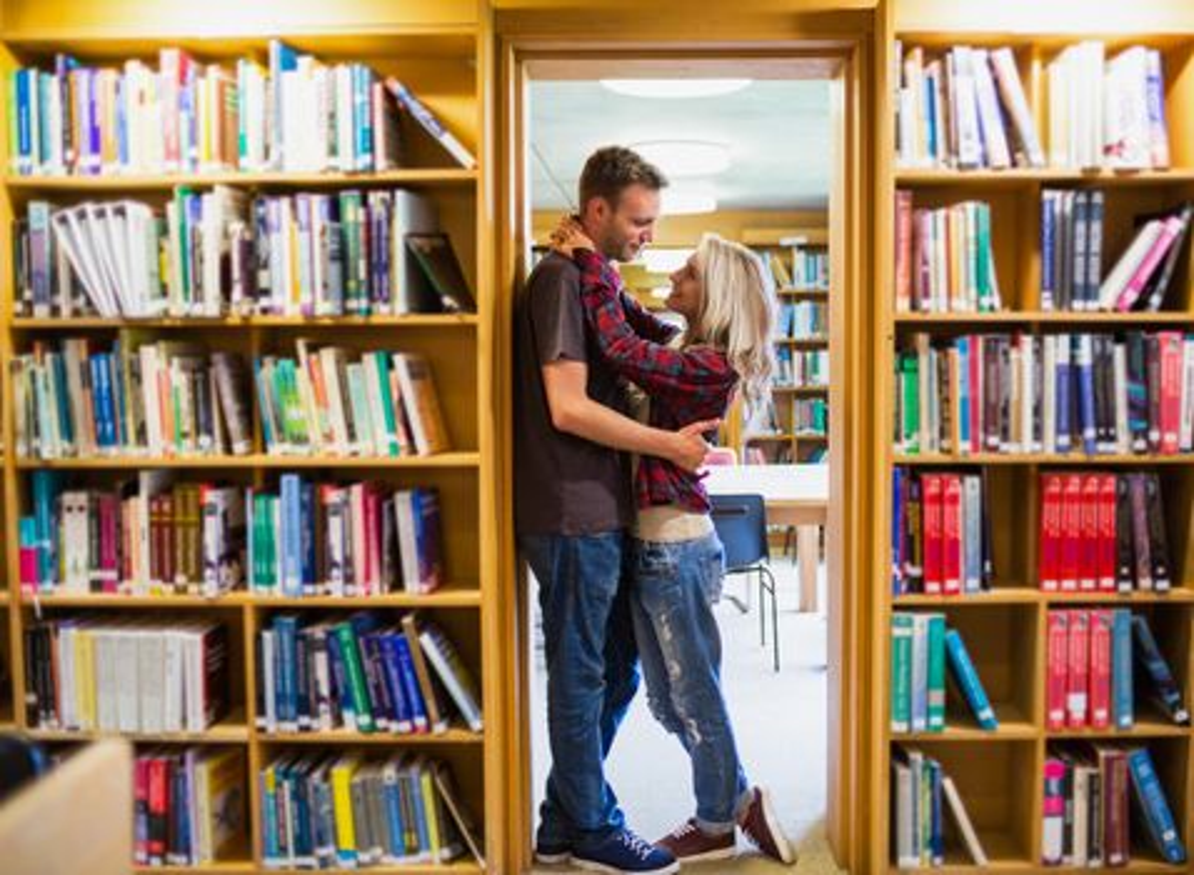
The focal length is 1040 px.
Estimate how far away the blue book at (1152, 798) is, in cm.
232.6
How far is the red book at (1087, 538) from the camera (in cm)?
229.7
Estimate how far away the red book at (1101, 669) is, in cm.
231.1
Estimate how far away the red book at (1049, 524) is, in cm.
229.5
